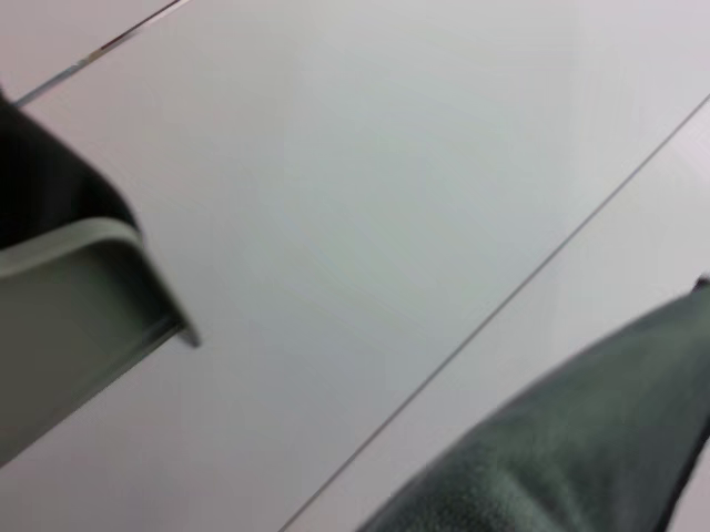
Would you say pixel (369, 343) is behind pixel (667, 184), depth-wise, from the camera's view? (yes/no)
No

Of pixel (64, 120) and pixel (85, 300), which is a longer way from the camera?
Pixel (64, 120) is further.

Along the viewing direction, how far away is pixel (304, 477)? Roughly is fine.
Estimated at 58 centimeters.

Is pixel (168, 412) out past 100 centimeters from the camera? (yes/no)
No

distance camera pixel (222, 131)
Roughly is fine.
It's 47 centimeters away.

